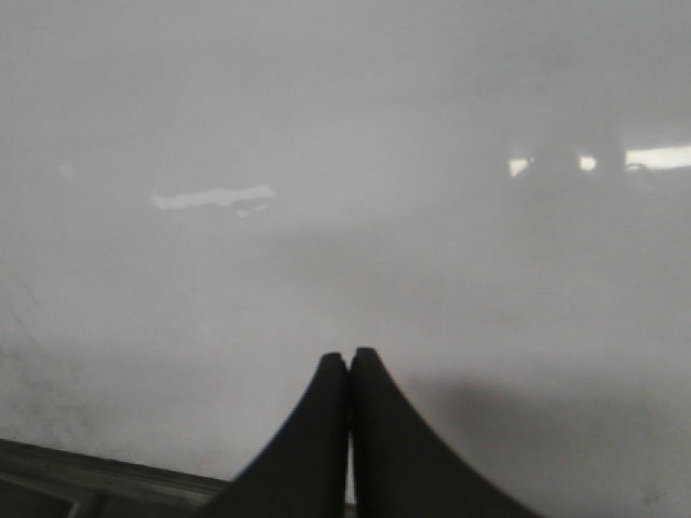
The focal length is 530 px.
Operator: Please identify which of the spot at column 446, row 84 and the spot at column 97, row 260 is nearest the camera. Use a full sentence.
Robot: Comparing the spot at column 446, row 84 with the spot at column 97, row 260, the nearer to the camera is the spot at column 446, row 84.
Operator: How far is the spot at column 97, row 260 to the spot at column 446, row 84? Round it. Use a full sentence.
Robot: As the crow flies, the spot at column 97, row 260 to the spot at column 446, row 84 is 18 centimeters.
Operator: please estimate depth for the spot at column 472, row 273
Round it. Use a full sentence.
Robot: The spot at column 472, row 273 has a depth from the camera of 18 centimeters.
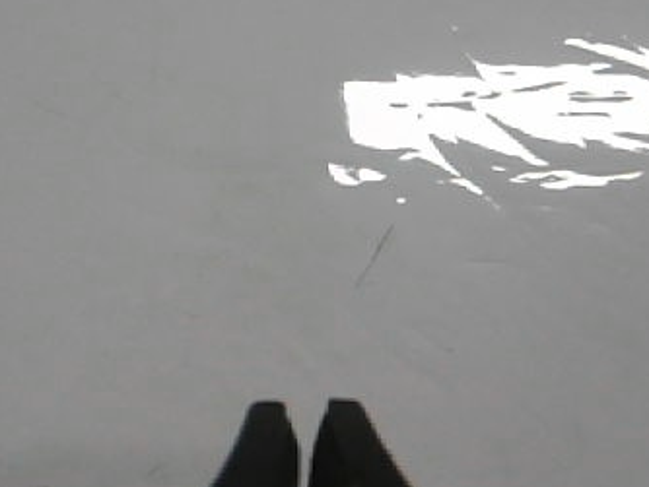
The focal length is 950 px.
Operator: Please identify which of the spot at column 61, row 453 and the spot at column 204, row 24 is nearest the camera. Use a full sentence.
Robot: Comparing the spot at column 61, row 453 with the spot at column 204, row 24, the nearer to the camera is the spot at column 61, row 453.
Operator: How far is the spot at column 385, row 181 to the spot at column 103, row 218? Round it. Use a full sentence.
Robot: As the crow flies, the spot at column 385, row 181 to the spot at column 103, row 218 is 7 centimeters.
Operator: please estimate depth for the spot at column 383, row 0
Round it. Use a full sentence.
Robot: The spot at column 383, row 0 has a depth from the camera of 24 centimeters.
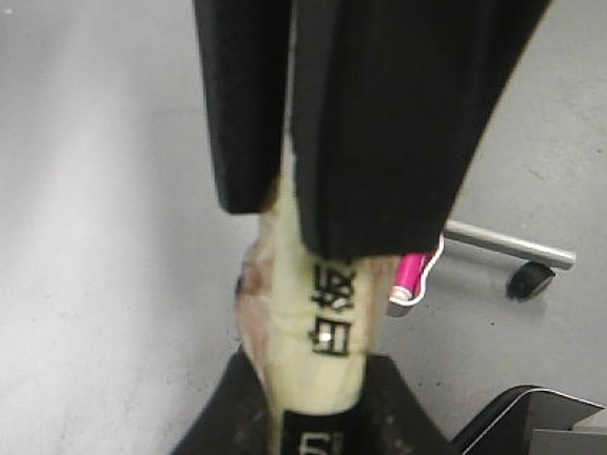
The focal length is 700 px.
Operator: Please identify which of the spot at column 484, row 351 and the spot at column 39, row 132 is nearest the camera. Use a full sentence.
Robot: Comparing the spot at column 484, row 351 with the spot at column 39, row 132, the nearer to the camera is the spot at column 39, row 132.
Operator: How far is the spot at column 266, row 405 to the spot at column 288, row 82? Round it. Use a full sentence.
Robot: As the crow flies, the spot at column 266, row 405 to the spot at column 288, row 82 is 4 centimeters.
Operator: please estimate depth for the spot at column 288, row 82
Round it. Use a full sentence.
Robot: The spot at column 288, row 82 has a depth from the camera of 10 centimeters.
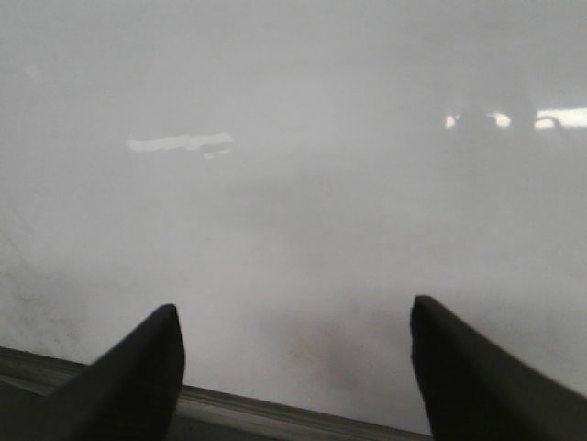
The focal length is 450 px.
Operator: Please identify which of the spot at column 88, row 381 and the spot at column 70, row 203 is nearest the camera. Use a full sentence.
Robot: Comparing the spot at column 88, row 381 with the spot at column 70, row 203, the nearer to the camera is the spot at column 88, row 381.
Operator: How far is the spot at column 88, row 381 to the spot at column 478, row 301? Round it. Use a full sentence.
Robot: As the crow flies, the spot at column 88, row 381 to the spot at column 478, row 301 is 15 centimeters.
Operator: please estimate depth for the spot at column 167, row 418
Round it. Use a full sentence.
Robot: The spot at column 167, row 418 has a depth from the camera of 10 centimeters.
